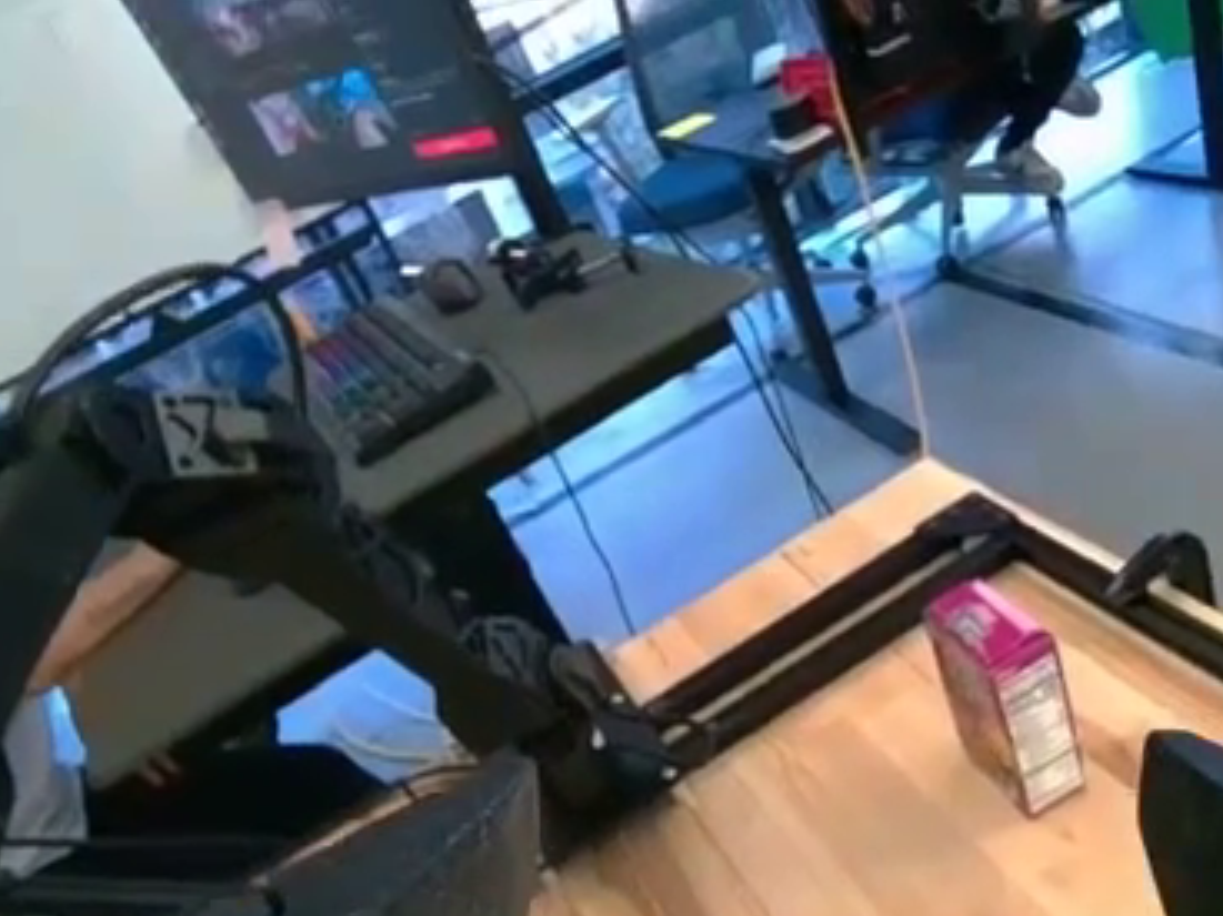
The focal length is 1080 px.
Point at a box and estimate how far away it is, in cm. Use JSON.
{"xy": [994, 647], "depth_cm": 58.2}
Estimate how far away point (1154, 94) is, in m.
4.164
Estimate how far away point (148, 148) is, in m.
2.821
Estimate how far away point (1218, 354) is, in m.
2.594
